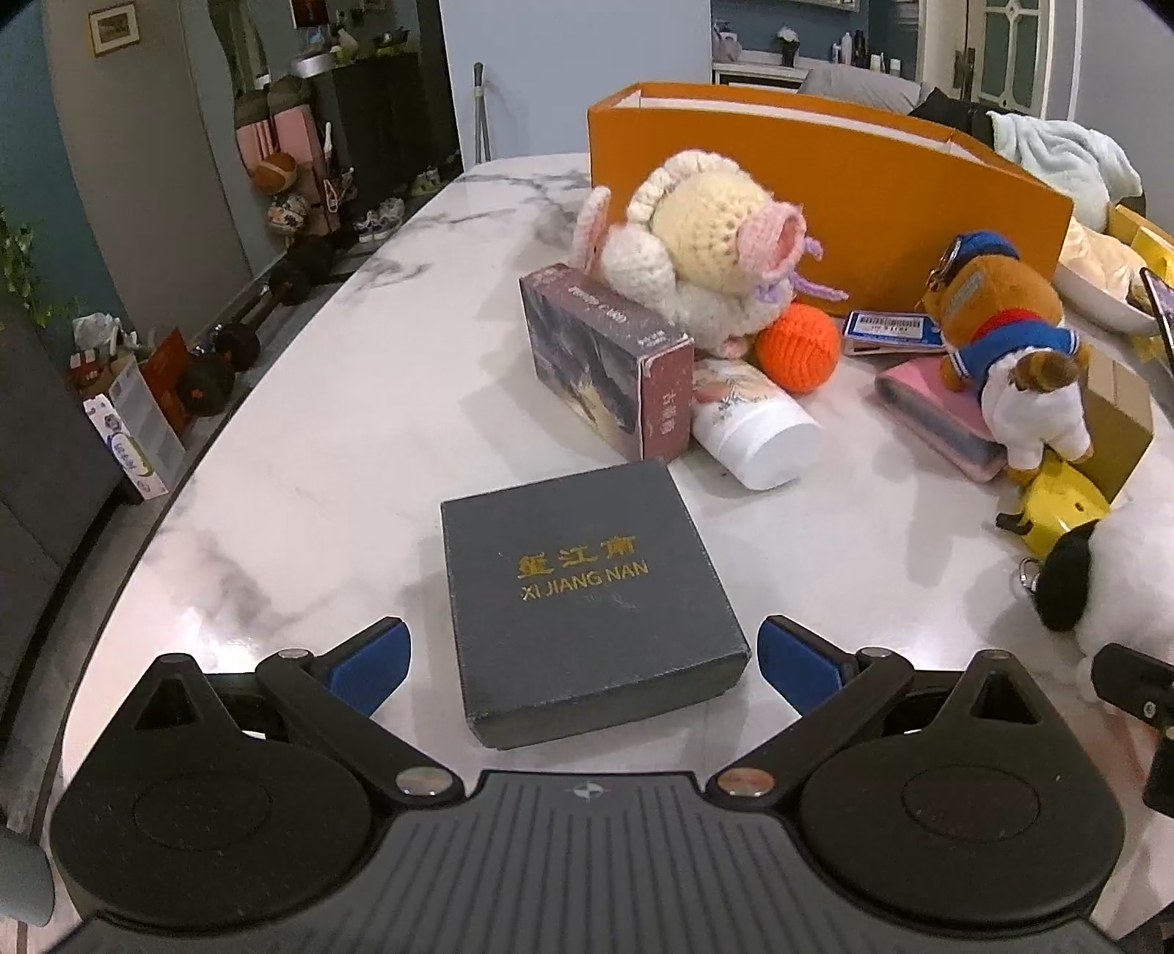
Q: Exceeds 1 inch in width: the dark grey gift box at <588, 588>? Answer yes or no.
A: yes
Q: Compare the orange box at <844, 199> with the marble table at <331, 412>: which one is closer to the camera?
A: the orange box
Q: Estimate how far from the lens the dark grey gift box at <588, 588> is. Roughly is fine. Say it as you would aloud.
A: five inches
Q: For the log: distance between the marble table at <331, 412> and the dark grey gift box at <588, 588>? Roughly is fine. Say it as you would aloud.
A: seven inches
